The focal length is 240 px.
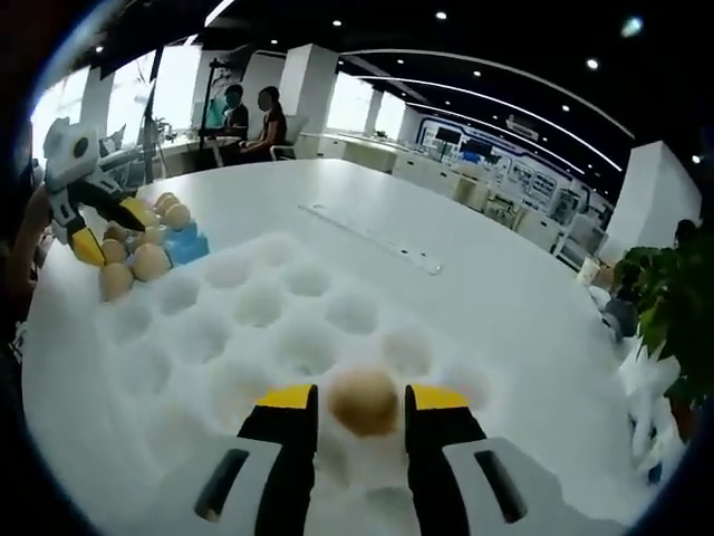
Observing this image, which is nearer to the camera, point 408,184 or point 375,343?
point 375,343

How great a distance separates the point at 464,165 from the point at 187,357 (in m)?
2.750

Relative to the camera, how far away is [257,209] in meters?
0.383

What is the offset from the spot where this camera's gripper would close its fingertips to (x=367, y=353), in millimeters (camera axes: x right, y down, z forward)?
(-6, -3, 26)

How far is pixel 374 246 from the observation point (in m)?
0.353

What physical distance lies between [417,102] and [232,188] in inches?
272.69

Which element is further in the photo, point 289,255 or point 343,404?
point 289,255

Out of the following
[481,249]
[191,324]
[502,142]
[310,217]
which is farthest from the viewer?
[502,142]

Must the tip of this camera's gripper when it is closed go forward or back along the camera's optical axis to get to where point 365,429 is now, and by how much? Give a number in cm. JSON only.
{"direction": "back", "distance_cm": 2.2}

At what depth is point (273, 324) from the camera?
0.512 ft

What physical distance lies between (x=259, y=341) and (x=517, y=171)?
7311mm

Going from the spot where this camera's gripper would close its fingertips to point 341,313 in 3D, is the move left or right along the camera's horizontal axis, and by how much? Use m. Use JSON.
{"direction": "left", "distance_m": 0.025}

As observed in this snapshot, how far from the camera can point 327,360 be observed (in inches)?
5.62

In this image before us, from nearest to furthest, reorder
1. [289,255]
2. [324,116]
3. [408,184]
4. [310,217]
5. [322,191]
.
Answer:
1. [289,255]
2. [310,217]
3. [322,191]
4. [408,184]
5. [324,116]

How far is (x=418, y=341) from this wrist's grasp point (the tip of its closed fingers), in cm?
5.5

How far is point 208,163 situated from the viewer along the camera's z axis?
1.607 metres

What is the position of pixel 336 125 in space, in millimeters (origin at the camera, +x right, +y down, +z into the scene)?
(-557, -3526, 4698)

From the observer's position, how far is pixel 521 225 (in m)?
2.029

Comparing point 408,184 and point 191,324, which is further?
point 408,184

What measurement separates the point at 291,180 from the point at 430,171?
6.992 feet

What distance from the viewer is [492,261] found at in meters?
0.417

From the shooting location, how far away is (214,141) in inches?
57.90

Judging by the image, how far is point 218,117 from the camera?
1.220 meters

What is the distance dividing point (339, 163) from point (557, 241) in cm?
217.6

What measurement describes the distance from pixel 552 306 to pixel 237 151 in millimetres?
2308

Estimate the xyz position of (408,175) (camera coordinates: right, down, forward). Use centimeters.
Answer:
(54.8, -113.0, 244.9)

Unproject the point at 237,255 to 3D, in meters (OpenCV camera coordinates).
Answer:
(-0.120, -0.021, 0.208)
